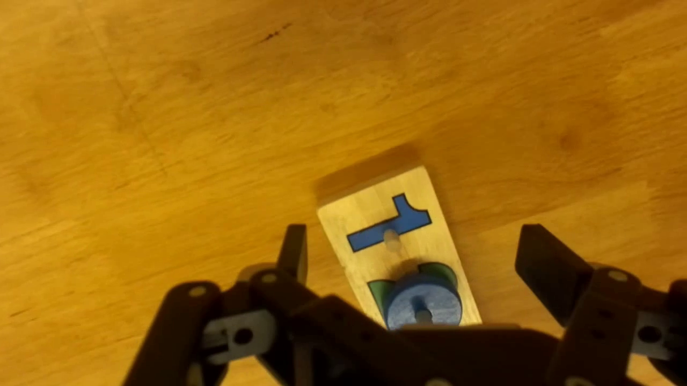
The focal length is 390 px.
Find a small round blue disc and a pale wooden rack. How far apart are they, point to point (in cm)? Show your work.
Small round blue disc: pixel (432, 297), depth ≈ 18.6 cm
Pale wooden rack: pixel (439, 242), depth ≈ 19.0 cm
Difference in the image plane ≈ 2.6 cm
Depth difference = 19.0 - 18.6 = 0.4 cm
Distance = sqrt(difference in the image plane^2 + depth difference^2) = sqrt(2.6^2 + 0.4^2) = 2.6 cm
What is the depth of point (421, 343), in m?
0.09
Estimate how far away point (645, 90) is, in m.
0.18
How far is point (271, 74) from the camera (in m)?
0.17
